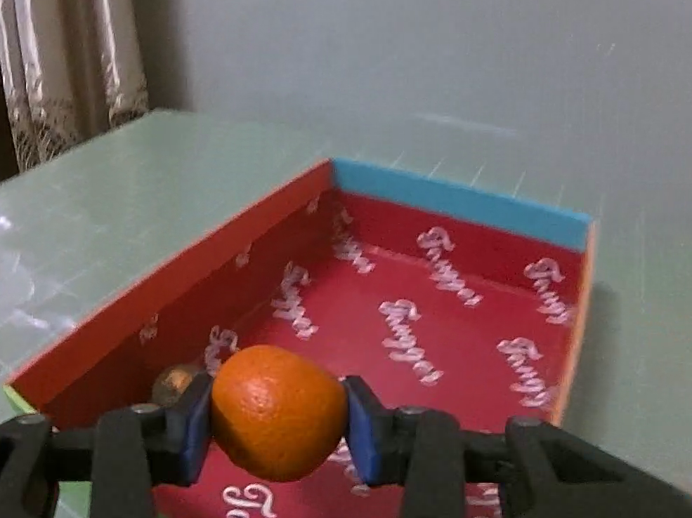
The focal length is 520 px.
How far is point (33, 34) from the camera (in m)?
0.562
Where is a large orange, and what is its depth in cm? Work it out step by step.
Pixel: (277, 411)
Endpoints: (213, 383), (337, 445)
Size in pixels = sqrt((337 - 213)^2 + (445 - 383)^2) = 139 px
Physical size ≈ 3.3 cm
Depth = focal length * physical size / size in pixels = 520 * 3.3 / 139 = 12.3 cm
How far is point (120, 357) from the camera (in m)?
0.202
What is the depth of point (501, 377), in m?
0.222
